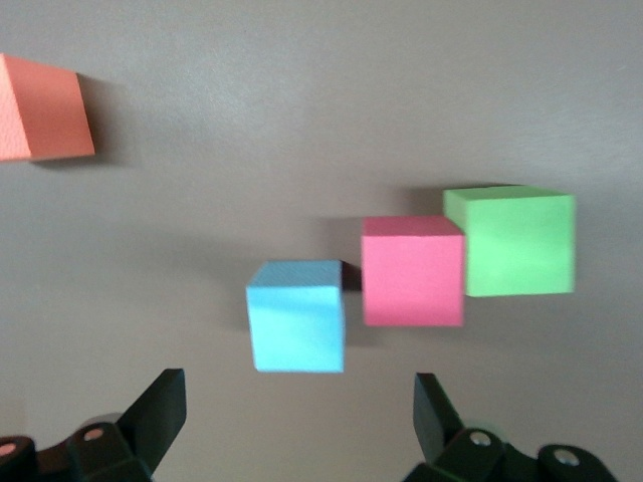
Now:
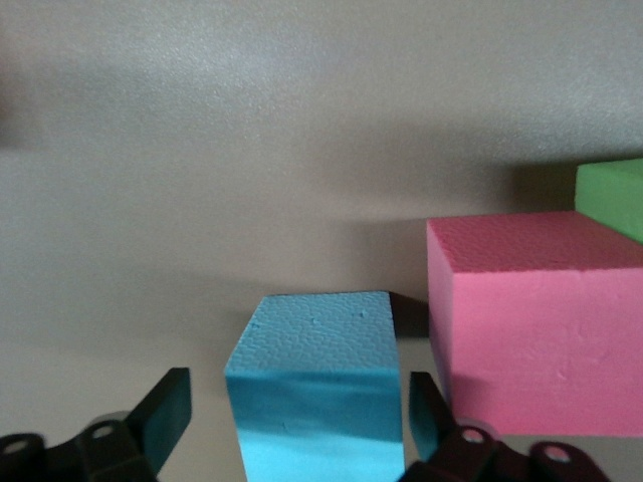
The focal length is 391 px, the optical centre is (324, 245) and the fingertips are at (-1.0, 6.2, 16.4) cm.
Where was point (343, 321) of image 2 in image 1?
[312, 271]
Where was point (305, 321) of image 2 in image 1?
[291, 271]
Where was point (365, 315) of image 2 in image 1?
[324, 270]
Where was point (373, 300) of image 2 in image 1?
[330, 263]
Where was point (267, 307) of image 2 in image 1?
[268, 266]
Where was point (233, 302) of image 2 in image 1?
[248, 264]
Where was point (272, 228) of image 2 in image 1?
[274, 219]
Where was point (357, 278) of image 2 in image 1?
[322, 252]
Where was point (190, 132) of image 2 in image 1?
[228, 161]
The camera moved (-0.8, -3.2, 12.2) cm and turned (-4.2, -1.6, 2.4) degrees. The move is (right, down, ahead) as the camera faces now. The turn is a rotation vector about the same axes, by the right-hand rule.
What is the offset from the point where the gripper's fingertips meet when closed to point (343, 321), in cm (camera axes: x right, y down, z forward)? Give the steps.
In image 1: (312, 271)
Lens distortion: small
Without the rotation = (312, 271) rotated by (4.2, 1.6, -2.4) degrees = (323, 243)
Disparity in y = 243 - 321 = -78 px
Pixels from centre = 243 - 245 = -2 px
Depth = (focal length · move down - pixels from centre · move ahead) / disparity = (391 · (-3.2) - (-2) · 12.2) / (-78) = (-1251.2 - (-24.4)) / (-78) = -1226.8 / (-78) = 15.7 cm
Right of the camera = (x - centre x) · depth / focal length = (343 - 324) · 15.7 / 391 = 0.8 cm
Down from the camera = (y - centre y) · depth / focal length = (321 - 245) · 15.7 / 391 = 3.1 cm
From the fingertips = (right, down, depth) - fingertips = (0.8, 3.1, 15.7) - (-1.0, 6.2, 16.4) = (1.8, -3.1, -0.7) cm
Would the fingertips close on that exact spot? no
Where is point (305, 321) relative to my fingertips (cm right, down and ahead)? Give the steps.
In image 1: (291, 271)
Lens distortion: small
Without the rotation = (291, 271) rotated by (4.2, 1.6, -2.4) degrees = (303, 243)
Disparity in y = 243 - 321 = -78 px
Pixels from centre = 243 - 245 = -2 px
Depth = (focal length · move down - pixels from centre · move ahead) / disparity = (391 · (-3.2) - (-2) · 12.2) / (-78) = (-1251.2 - (-24.4)) / (-78) = -1226.8 / (-78) = 15.7 cm
Right of the camera = (x - centre x) · depth / focal length = (305 - 324) · 15.7 / 391 = -0.8 cm
Down from the camera = (y - centre y) · depth / focal length = (321 - 245) · 15.7 / 391 = 3.1 cm
From the fingertips = (right, down, depth) - fingertips = (-0.8, 3.1, 15.7) - (-1.0, 6.2, 16.4) = (0.2, -3.1, -0.7) cm
Would the fingertips close on that exact spot? no
